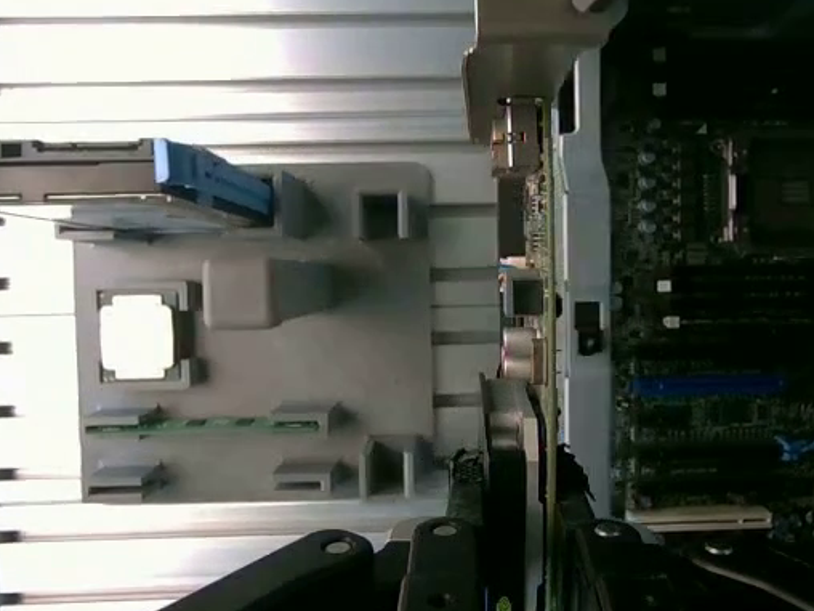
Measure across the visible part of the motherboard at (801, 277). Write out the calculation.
Actual size ~ 30.1 cm
Edges: (801, 45), (801, 534)
Size in the image = 534 - 45 = 489 px
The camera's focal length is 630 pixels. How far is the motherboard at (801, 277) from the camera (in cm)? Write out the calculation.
Depth = focal length * actual size / size in the image = 630 * 30.1 / 489 = 38.8 cm
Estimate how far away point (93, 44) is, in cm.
39.0
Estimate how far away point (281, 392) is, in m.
0.391
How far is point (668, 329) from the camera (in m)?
0.382
